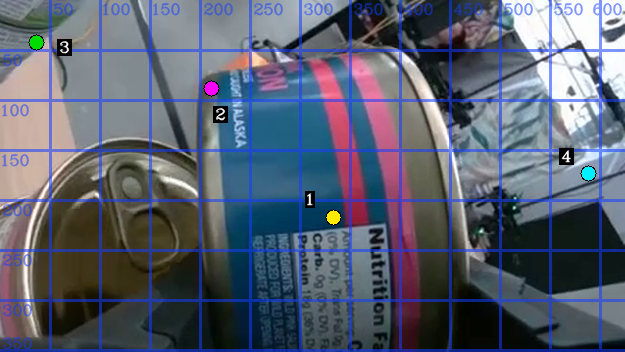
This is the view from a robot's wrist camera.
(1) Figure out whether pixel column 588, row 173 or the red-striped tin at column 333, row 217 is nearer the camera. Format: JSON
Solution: {"value": "red-striped tin at column 333, row 217"}
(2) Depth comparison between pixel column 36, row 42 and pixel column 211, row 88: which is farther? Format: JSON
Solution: {"value": "pixel column 36, row 42"}
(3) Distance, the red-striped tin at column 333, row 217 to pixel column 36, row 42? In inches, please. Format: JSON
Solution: {"value_in": 8.5}
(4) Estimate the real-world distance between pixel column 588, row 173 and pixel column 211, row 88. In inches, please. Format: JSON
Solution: {"value_in": 172.6}
